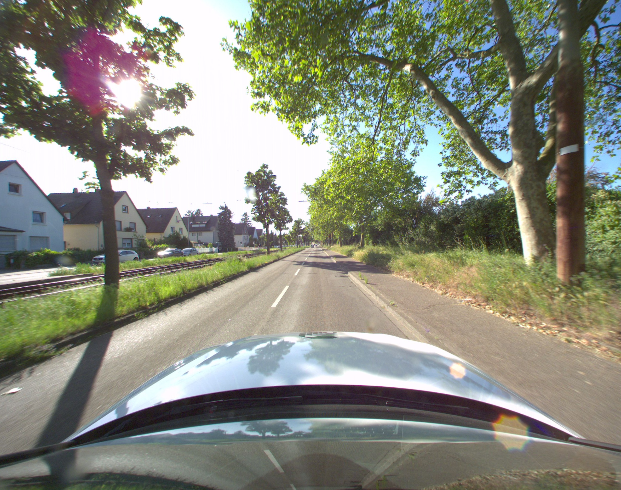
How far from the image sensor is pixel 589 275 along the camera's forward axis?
12.8 ft

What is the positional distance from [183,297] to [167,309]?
98cm

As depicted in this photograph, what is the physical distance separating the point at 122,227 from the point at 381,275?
140 ft

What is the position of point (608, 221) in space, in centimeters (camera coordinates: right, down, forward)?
(984, -73, 779)

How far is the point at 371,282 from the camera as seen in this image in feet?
27.5

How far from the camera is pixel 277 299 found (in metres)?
6.53

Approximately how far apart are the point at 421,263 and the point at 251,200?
19.0 meters

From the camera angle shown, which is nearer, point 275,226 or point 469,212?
point 469,212

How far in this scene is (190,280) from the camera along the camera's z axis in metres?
8.08

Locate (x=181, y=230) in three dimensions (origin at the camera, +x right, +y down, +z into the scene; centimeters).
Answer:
(-3047, -309, 5294)

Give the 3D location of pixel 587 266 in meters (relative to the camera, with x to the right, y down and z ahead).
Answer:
(5.00, 0.41, 4.27)

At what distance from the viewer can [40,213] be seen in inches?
1020

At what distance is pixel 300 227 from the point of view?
66513 mm

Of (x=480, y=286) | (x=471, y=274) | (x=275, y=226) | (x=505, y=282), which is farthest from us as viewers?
(x=275, y=226)

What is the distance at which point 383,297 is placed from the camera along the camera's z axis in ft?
20.3

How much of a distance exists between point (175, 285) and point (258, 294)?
271cm

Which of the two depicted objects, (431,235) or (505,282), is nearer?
(505,282)

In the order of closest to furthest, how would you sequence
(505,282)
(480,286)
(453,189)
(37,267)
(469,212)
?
(505,282) → (480,286) → (453,189) → (469,212) → (37,267)

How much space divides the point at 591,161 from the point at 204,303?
49.3 feet

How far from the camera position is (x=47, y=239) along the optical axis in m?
26.5

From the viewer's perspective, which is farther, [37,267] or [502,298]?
[37,267]

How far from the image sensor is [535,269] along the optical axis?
15.8 ft

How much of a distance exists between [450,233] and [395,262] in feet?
34.2
